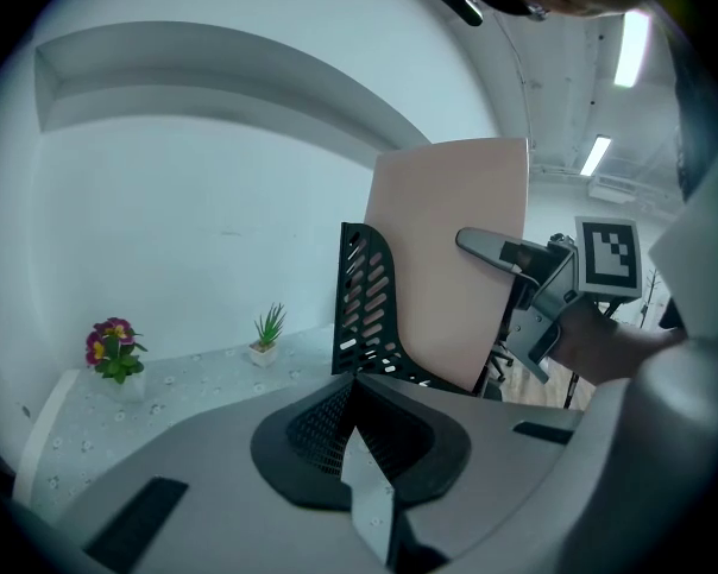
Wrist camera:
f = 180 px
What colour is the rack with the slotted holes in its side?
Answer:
Black
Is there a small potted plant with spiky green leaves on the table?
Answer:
Yes, there is.
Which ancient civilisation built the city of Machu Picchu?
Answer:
The Inca
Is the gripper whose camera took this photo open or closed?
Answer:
The jaws at the near edge can't be seen clearly enough to tell.
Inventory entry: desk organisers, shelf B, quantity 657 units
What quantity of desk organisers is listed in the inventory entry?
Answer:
657 units
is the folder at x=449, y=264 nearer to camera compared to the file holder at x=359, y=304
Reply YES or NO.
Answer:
YES
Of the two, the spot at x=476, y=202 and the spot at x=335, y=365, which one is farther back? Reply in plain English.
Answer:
Depth comparison of the spot at x=476, y=202 and the spot at x=335, y=365: the farther is the spot at x=335, y=365.
